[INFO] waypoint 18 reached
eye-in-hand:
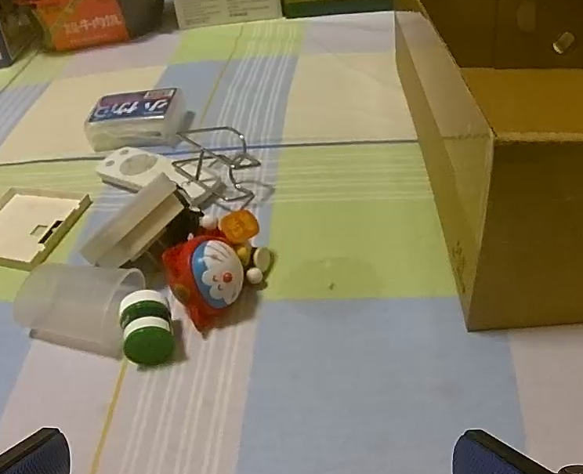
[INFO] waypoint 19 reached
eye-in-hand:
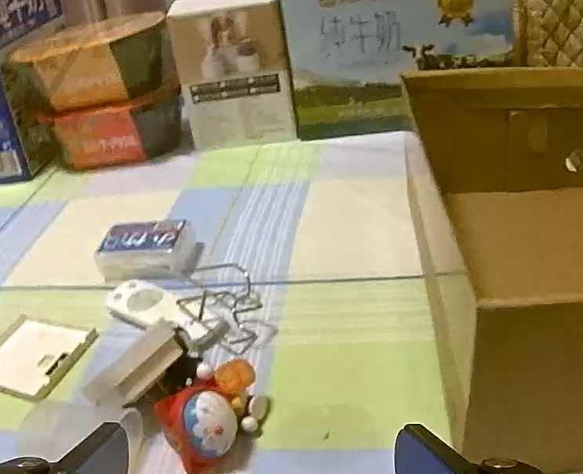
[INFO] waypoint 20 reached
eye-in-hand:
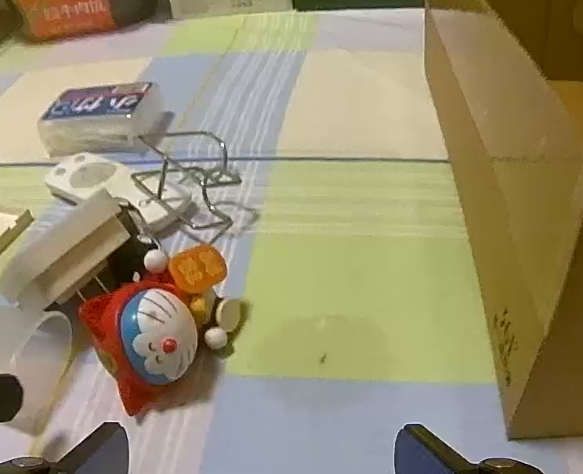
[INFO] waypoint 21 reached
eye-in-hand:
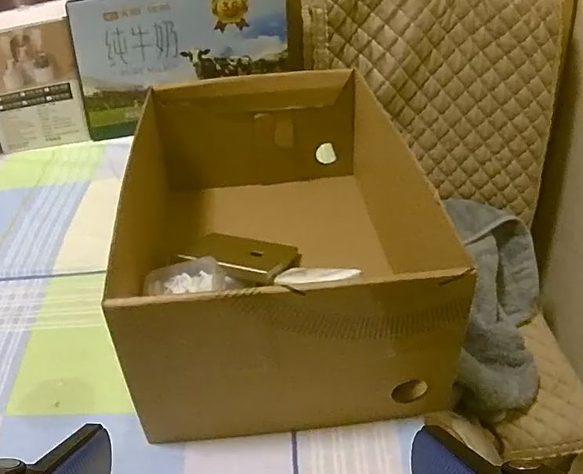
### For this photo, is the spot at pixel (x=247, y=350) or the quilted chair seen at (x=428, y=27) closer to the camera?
the spot at pixel (x=247, y=350)

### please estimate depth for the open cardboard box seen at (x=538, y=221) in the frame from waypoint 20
roughly 17.8 centimetres

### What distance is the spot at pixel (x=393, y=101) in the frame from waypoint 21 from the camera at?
roughly 86.5 centimetres

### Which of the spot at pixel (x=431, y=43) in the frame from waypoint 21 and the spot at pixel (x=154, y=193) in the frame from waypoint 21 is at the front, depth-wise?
the spot at pixel (x=154, y=193) in the frame from waypoint 21

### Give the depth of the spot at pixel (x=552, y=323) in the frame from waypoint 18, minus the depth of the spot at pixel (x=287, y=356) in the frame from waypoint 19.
-9.5 centimetres

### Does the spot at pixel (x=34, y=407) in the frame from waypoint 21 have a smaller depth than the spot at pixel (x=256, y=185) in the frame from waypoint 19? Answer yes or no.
yes

